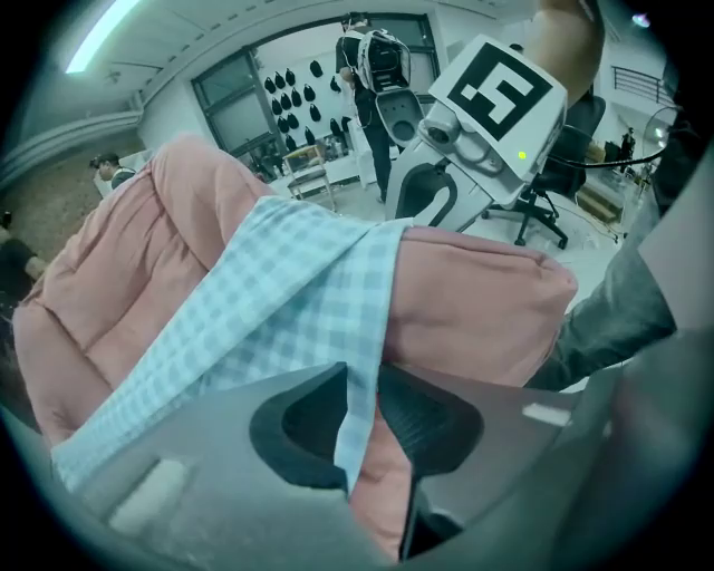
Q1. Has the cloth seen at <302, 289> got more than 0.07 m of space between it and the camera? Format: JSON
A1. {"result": true}

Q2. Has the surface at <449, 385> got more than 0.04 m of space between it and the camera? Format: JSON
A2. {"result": true}

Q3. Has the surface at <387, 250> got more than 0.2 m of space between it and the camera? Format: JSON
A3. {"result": false}

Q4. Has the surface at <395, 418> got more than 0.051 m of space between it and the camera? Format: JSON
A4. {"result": true}

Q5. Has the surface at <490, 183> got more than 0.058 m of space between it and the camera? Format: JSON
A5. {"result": true}

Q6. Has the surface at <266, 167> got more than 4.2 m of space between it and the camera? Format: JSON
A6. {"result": false}

